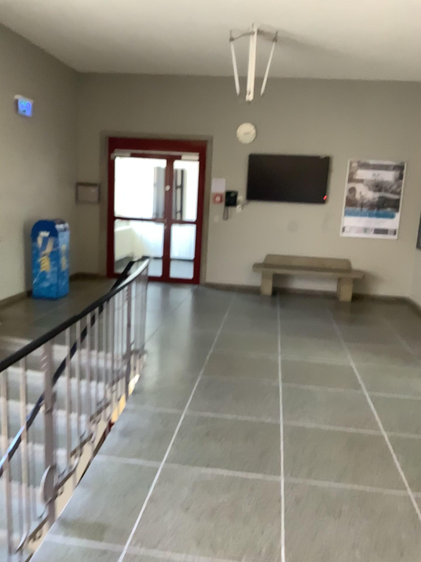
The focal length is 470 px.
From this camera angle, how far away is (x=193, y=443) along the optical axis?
2.94 metres

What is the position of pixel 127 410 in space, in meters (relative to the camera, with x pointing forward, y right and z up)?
(3.37, -0.59, -0.97)

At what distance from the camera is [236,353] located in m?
4.63

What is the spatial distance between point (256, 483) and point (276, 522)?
315mm

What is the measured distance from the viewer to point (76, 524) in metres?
2.18

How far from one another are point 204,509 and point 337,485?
0.77 meters

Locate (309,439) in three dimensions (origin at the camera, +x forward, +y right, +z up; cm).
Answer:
(305, 65, -106)

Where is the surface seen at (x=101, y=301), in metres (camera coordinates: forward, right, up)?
(3.09, -0.71, -0.17)

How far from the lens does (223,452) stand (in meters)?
2.85

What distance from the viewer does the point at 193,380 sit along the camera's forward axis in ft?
12.9

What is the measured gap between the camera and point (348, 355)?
15.3ft

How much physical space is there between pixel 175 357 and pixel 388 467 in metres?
2.19

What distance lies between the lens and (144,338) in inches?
194

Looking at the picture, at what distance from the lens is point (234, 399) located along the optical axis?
11.8 ft

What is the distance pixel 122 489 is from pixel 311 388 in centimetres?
190

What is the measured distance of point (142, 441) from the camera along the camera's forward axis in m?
2.94
